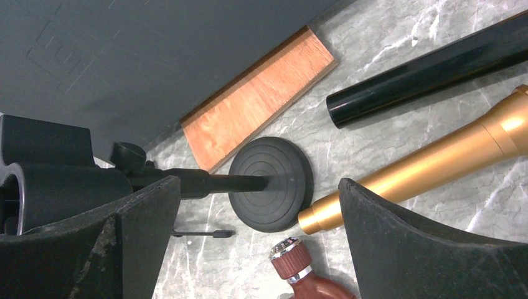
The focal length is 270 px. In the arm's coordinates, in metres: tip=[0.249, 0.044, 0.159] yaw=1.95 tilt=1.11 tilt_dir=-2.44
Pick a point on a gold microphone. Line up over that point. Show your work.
Gold microphone: at (486, 142)
Going straight down, the gripper lands at: (343, 185)
Gap right in the picture ≈ 0.115 m
Gap up in the picture ≈ 0.029 m
Picture right, in the arm's axes = (cos(yaw), sin(yaw)) = (cos(1.95), sin(1.95)) = (-0.370, 0.929)
Picture up, in the arm's axes = (-sin(yaw), cos(yaw)) = (-0.929, -0.370)
Move = gap right * picture right + gap up * picture up = 0.115 * (-0.370, 0.929) + 0.029 * (-0.929, -0.370) = (-0.069, 0.096) m
Target = tip + move = (0.249, 0.044) + (-0.069, 0.096) = (0.180, 0.140) m
Distance to move = sqrt((-0.069)^2 + 0.096^2) = 0.118 m
Lined up before moving (within 0.02 m)? 0.118 >= 0.02, so no
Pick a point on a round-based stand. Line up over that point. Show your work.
Round-based stand: at (270, 158)
Going straight down, the gripper lands at: (343, 185)
Gap right in the picture ≈ -0.075 m
Gap up in the picture ≈ 0.030 m
Picture right, in the arm's axes = (cos(yaw), sin(yaw)) = (cos(1.95), sin(1.95)) = (-0.370, 0.929)
Picture up, in the arm's axes = (-sin(yaw), cos(yaw)) = (-0.929, -0.370)
Move = gap right * picture right + gap up * picture up = -0.075 * (-0.370, 0.929) + 0.030 * (-0.929, -0.370) = (0.000, -0.081) m
Target = tip + move = (0.249, 0.044) + (0.000, -0.081) = (0.249, -0.037) m
Distance to move = sqrt(0.000^2 + (-0.081)^2) = 0.081 m
Lined up before moving (within 0.02 m)? 0.081 >= 0.02, so no
